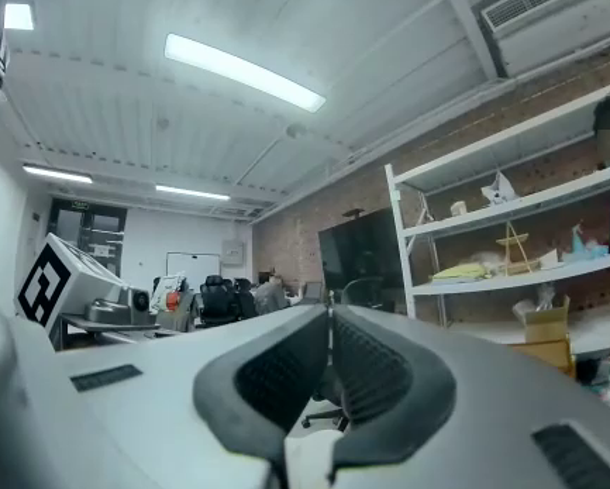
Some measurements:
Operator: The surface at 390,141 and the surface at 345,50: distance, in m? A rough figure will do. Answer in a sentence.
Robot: They're about 1.1m apart.
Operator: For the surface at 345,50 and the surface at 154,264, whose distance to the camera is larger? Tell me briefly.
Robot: Looks like the surface at 154,264.
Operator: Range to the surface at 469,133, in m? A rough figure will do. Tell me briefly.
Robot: Close to 1.4m.
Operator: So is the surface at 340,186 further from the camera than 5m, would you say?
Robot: nope
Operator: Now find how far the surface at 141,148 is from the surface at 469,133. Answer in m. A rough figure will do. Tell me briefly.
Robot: About 4.2m apart.
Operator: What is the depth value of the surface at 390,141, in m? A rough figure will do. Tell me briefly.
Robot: Depth: 2.1m.
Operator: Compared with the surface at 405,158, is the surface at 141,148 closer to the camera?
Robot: nope
